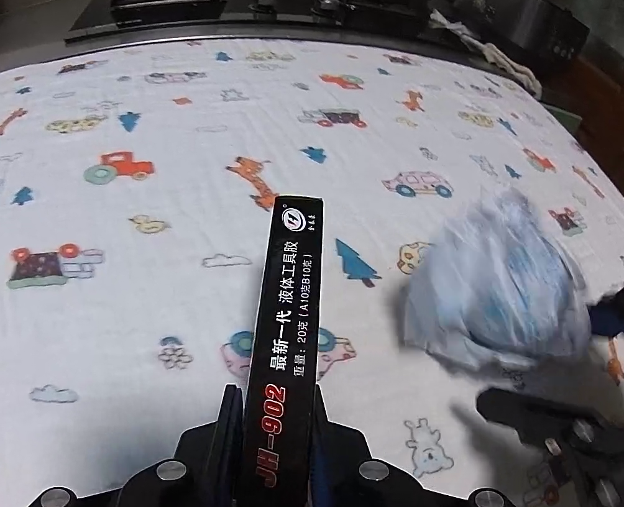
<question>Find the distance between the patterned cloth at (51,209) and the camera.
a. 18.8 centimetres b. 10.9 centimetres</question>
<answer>a.</answer>
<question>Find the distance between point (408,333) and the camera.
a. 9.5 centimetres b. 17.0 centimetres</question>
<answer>b.</answer>
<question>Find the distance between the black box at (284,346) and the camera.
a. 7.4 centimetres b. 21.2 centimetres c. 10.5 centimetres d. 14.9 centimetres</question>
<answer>c.</answer>
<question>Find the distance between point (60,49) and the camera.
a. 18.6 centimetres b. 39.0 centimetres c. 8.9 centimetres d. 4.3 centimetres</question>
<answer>b.</answer>
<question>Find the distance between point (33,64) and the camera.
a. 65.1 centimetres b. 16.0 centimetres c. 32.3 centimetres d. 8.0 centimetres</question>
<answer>c.</answer>
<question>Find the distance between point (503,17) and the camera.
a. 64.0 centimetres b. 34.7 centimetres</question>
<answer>a.</answer>
